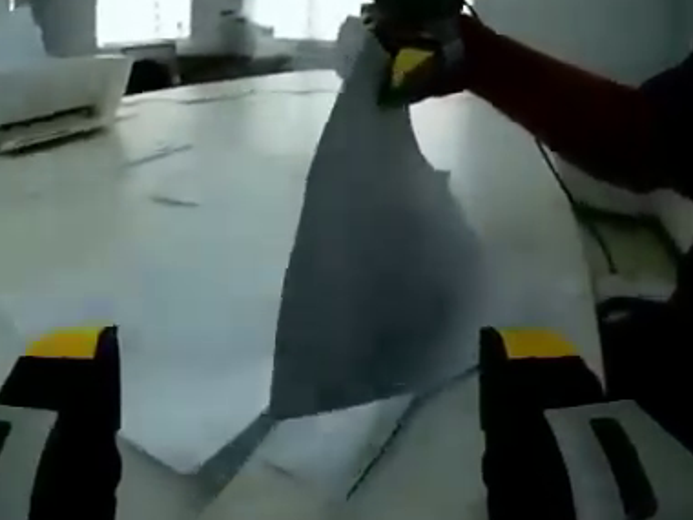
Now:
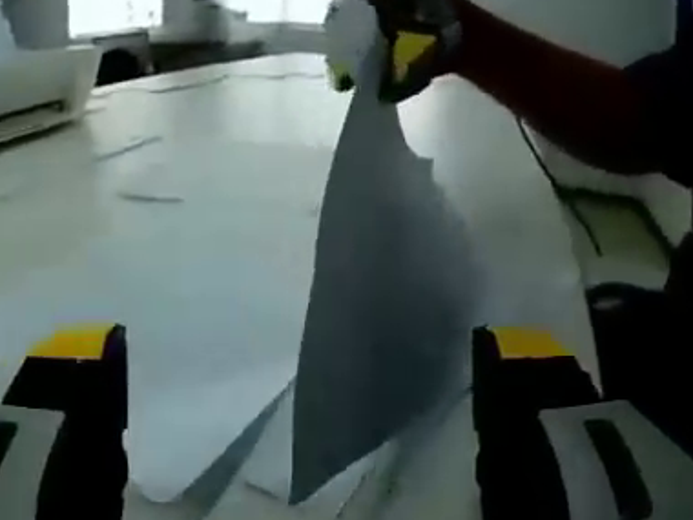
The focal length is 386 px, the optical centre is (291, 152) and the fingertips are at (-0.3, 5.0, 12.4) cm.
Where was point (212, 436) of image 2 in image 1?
[225, 420]
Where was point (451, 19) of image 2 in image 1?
[453, 36]
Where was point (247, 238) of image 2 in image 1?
[269, 241]
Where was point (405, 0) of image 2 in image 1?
[413, 21]
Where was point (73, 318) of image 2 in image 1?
[89, 314]
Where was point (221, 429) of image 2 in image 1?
[238, 411]
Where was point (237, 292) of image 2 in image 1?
[257, 291]
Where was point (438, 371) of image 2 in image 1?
[447, 364]
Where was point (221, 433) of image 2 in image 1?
[237, 415]
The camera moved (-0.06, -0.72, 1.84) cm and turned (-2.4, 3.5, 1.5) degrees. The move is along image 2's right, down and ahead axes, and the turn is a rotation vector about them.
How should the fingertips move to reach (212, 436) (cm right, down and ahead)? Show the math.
In image 1: (225, 420)
Lens distortion: too large to triangulate
Depth by eye ≈ 13.8 cm
Right of the camera ≈ -3.6 cm
Down from the camera ≈ 13.0 cm
Offset = (right, down, depth) - fingertips = (-3.6, 13.0, 13.8) - (-0.3, 5.0, 12.4) = (-3.3, 8.0, 1.4) cm
Is that point where the fingertips would close? no
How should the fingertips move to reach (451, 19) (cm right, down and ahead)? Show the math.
In image 1: (453, 36)
Lens distortion: too large to triangulate
Depth by eye ≈ 20.6 cm
Right of the camera ≈ 9.5 cm
Down from the camera ≈ -7.9 cm
Offset = (right, down, depth) - fingertips = (9.5, -7.9, 20.6) - (-0.3, 5.0, 12.4) = (9.8, -12.9, 8.2) cm
Is that point where the fingertips would close? no
